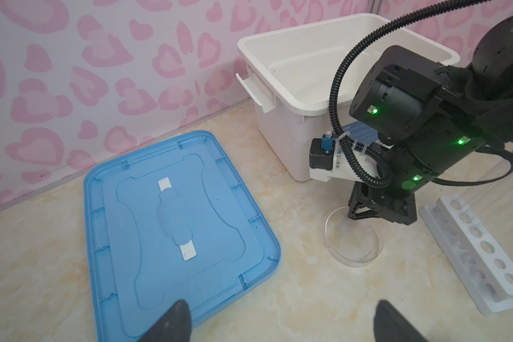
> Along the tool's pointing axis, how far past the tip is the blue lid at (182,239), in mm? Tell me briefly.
227 millimetres along the approach axis.
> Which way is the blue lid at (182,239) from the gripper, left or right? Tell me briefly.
The answer is left.
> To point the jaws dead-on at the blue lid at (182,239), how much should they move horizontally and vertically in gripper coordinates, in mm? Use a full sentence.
It's 147 millimetres to the left and 155 millimetres down in the gripper's frame.
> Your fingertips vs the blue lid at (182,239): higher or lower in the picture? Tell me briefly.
In the picture, the fingertips appear lower than the blue lid at (182,239).
